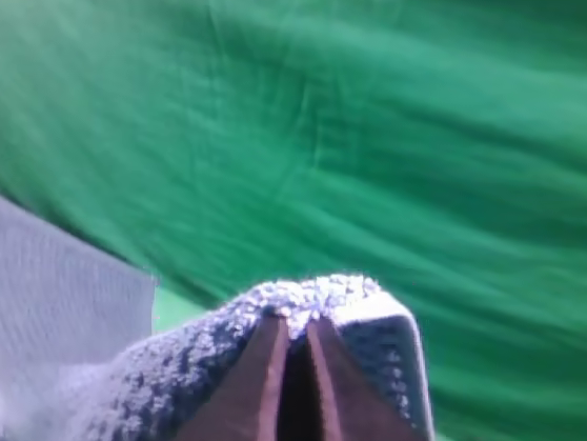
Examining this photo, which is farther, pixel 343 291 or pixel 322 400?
pixel 343 291

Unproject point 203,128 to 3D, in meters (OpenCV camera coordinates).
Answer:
(-0.082, -0.084, 0.474)

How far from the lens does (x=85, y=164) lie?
1.996 feet

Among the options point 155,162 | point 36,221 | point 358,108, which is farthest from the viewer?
point 36,221

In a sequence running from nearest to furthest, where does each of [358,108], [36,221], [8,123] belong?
[358,108] < [8,123] < [36,221]

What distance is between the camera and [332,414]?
8.1cm

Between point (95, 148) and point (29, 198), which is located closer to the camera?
point (95, 148)

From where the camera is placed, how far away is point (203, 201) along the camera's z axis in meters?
0.535

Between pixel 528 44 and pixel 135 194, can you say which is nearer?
pixel 528 44

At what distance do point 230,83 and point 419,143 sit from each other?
163 millimetres

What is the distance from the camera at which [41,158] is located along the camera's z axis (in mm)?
646

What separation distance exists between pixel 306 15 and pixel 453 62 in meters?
0.105

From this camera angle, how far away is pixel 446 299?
17.10 inches

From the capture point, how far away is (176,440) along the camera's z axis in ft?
0.240

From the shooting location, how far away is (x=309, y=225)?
0.473 m

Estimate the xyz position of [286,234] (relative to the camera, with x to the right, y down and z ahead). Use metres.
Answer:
(-0.007, 0.013, 0.496)

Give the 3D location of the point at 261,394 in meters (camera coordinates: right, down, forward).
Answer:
(-0.005, 0.028, 0.086)

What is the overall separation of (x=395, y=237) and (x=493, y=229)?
0.262 ft

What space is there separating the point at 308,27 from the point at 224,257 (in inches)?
11.40

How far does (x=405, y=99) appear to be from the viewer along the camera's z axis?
0.351 meters

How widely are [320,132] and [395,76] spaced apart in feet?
0.267

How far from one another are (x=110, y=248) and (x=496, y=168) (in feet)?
1.656

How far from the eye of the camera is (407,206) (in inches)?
15.84
